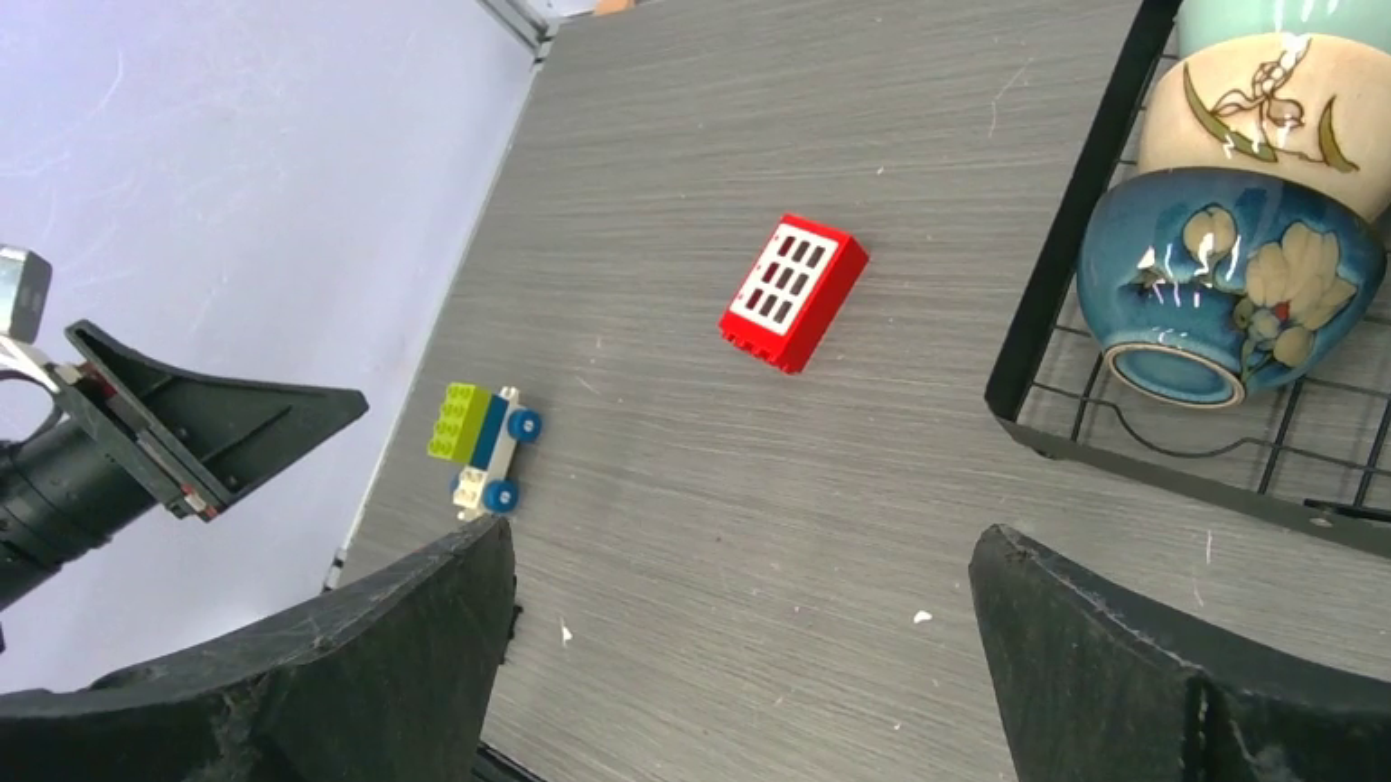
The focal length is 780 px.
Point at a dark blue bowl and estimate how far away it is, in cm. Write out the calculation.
Position in the image: (1231, 262)
Edges: (1184, 403), (1261, 173)
Size in pixels = √((1261 − 1184)² + (403 − 173)²) = 243 px
Physical size ≈ 10.4 cm
Depth = focal length × physical size / size in pixels = 780 × 10.4 / 243 = 33.4 cm
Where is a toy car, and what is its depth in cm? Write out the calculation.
Position in the image: (486, 423)
Edges: (431, 437), (509, 461)
Size in pixels = √((509 − 431)² + (461 − 437)²) = 82 px
Physical size ≈ 6.5 cm
Depth = focal length × physical size / size in pixels = 780 × 6.5 / 82 = 61.8 cm
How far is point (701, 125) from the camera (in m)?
0.690
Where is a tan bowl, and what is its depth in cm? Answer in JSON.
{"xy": [1305, 109], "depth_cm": 31.2}
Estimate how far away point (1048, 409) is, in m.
0.451
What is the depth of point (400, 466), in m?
0.770
